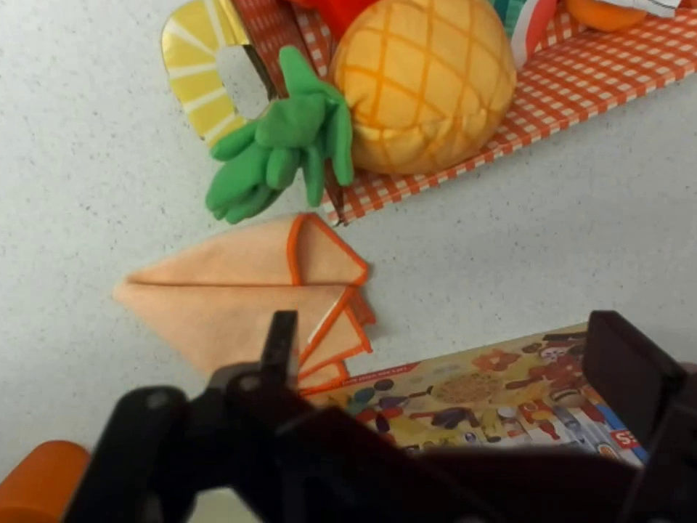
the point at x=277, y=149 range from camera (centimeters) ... 22
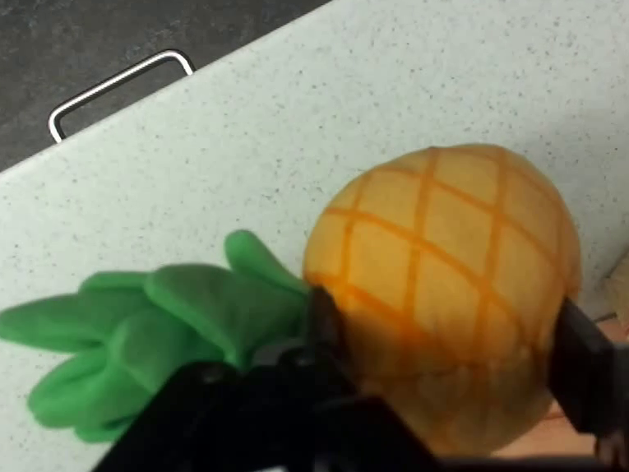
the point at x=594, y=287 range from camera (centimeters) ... 33
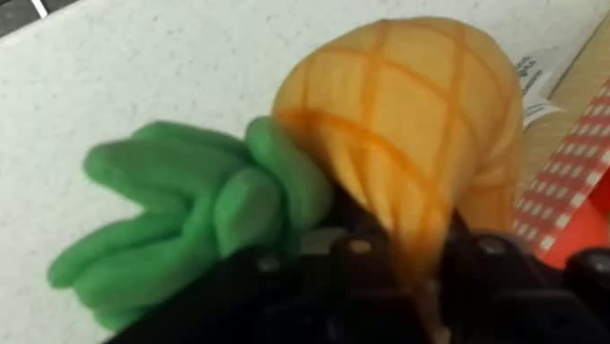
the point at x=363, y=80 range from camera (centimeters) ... 15
